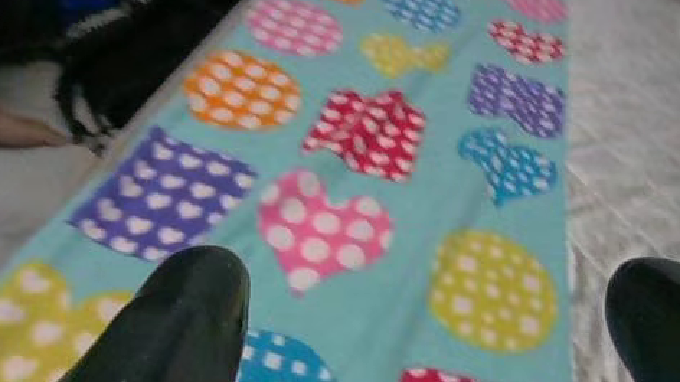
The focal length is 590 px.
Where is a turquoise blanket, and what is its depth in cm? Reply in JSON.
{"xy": [365, 140], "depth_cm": 43.3}
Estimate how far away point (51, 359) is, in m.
0.27
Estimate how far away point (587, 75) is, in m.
0.62
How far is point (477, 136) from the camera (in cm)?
48.0
